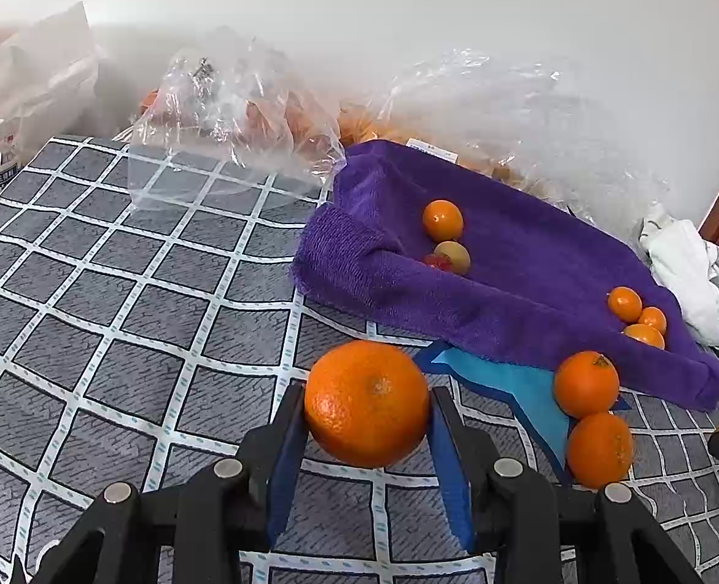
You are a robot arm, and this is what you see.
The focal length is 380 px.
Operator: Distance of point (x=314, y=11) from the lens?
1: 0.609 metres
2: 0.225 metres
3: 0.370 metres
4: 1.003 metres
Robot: 3
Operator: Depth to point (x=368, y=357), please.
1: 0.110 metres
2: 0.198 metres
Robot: 1
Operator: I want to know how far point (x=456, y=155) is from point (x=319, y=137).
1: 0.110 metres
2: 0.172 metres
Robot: 2
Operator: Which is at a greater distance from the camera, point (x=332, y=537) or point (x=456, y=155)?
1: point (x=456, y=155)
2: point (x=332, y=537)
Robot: 1
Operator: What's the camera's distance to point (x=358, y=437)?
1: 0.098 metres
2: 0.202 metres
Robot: 1
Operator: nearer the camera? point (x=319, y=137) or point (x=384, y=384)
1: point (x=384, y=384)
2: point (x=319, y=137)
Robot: 1
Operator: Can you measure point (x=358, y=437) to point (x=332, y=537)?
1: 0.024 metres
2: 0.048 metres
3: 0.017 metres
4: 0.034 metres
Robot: 2
